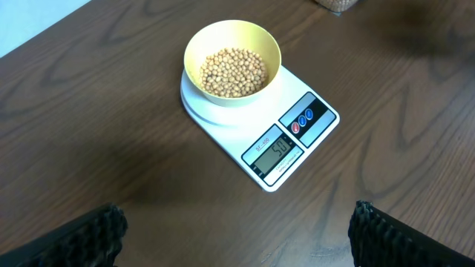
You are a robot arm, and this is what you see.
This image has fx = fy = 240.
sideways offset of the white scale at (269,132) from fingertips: Right by 41 mm
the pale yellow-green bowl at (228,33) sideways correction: Left by 15 mm
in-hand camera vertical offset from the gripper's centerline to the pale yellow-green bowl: Up by 50 mm
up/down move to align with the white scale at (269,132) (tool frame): Down by 68 mm
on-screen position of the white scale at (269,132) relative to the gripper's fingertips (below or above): Above
